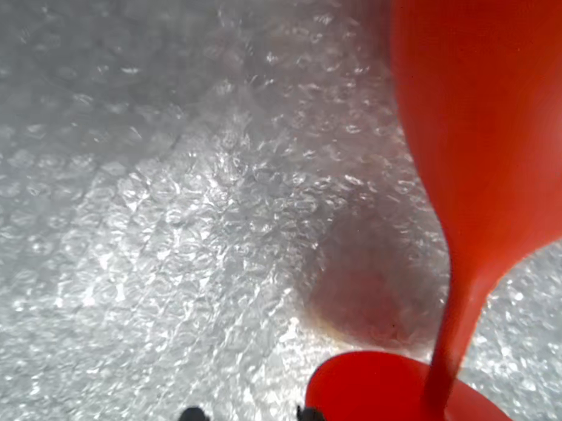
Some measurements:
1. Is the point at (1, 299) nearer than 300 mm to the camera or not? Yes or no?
Yes.
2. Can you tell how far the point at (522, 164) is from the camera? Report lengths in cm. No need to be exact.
9 cm.
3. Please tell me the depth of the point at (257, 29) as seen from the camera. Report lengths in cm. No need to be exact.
14 cm.
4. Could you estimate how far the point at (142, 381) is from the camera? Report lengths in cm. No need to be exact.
17 cm.
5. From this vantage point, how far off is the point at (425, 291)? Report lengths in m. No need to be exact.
0.16 m.
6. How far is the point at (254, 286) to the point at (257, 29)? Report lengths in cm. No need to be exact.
9 cm.
